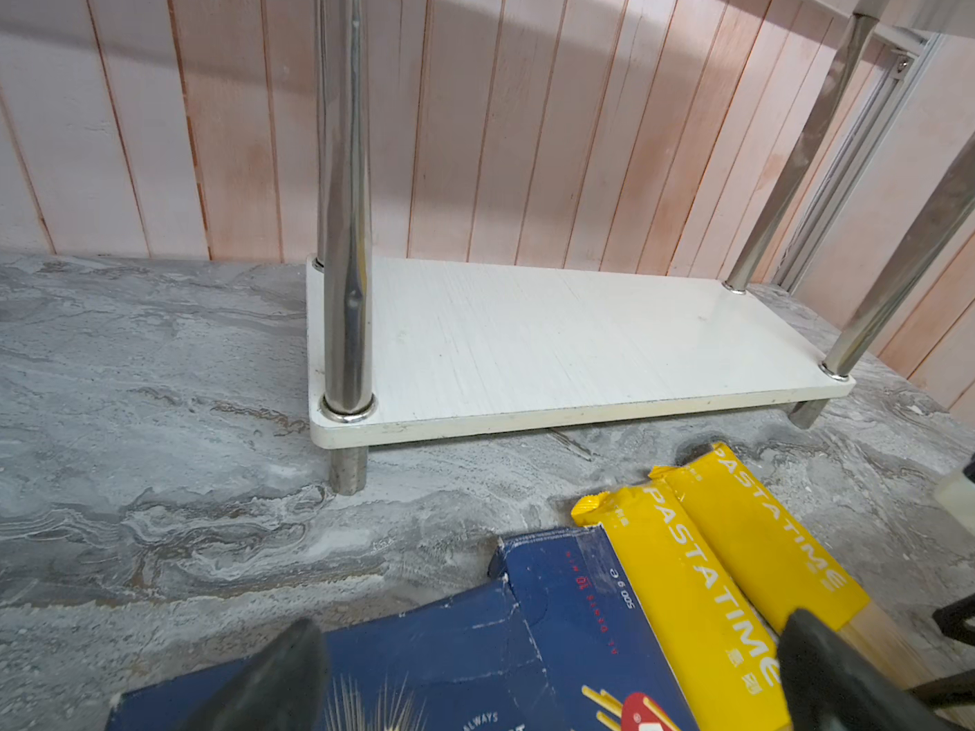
The three-part move needed to put the fingertips on the Barilla boxes at (447, 651) is 40 millimeters to the left, 80 millimeters down and 50 millimeters forward.
